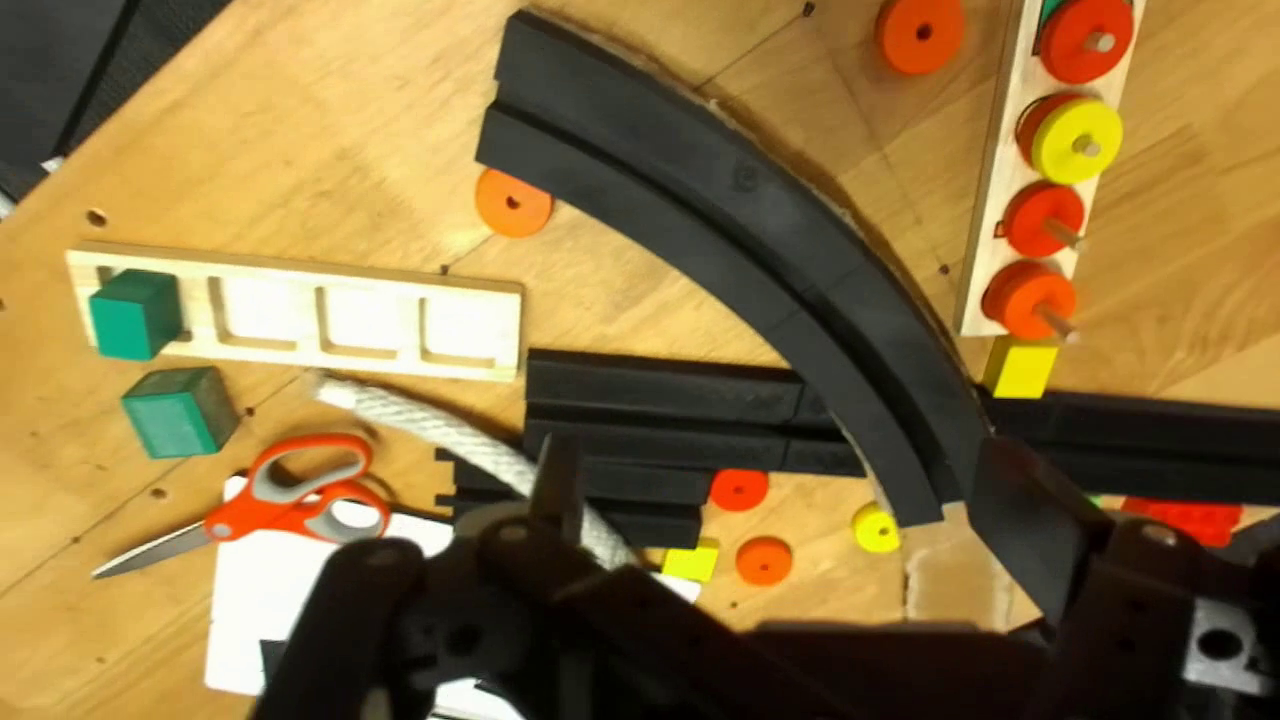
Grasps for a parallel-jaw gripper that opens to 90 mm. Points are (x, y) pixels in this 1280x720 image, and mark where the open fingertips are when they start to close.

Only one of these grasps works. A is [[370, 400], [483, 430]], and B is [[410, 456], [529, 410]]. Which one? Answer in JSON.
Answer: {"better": "B", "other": "too_narrow"}

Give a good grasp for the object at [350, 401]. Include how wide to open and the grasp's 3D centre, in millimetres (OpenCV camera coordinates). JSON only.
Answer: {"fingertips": [[417, 440], [440, 391]], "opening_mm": 37, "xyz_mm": [-120, 29, 409]}

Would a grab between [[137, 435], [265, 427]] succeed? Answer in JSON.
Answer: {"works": true}

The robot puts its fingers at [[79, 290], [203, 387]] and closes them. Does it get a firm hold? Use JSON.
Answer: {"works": false, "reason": "finger_hits_object"}

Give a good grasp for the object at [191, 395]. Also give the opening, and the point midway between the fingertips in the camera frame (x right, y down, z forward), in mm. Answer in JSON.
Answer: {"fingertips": [[130, 358], [244, 445]], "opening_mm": 73, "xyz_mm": [-250, 22, 404]}

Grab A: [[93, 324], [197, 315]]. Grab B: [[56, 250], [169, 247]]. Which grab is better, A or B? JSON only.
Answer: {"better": "A", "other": "misses"}

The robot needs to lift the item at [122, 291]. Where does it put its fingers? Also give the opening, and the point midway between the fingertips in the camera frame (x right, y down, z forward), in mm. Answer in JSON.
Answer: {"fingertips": [[75, 297], [207, 317]], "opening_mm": 62, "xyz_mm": [-251, -28, 368]}

